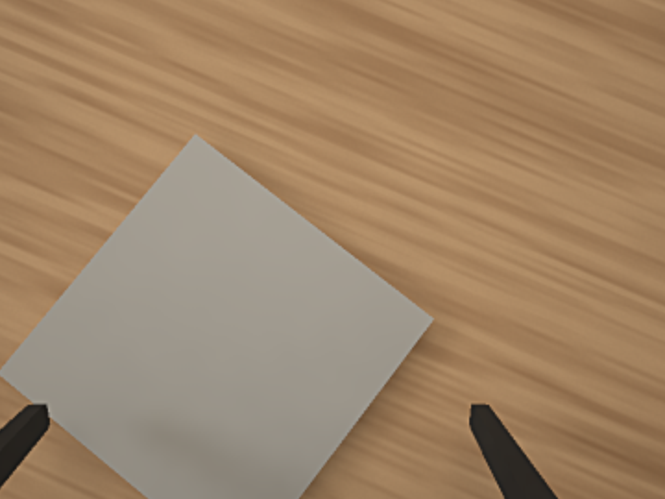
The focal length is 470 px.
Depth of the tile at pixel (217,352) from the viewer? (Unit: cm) approx. 11.5cm
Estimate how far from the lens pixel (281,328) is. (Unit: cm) approx. 11.6cm
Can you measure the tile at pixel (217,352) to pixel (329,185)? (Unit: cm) approx. 5.1cm
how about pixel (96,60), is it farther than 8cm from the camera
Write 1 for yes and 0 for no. 1
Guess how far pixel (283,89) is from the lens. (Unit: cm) approx. 12.8cm
